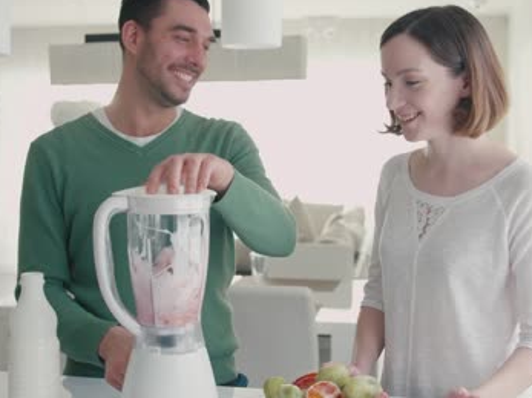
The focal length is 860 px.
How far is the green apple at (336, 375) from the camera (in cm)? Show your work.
Opposite edges: (319, 368), (350, 378)
Physical span ≈ 4.6 cm
Span in the image = √((350 − 319)² + (378 − 368)²) = 33 px
Distance from the camera = focal length × physical span ÷ span in the image = 860 × 4.6 ÷ 33 = 119.9 cm
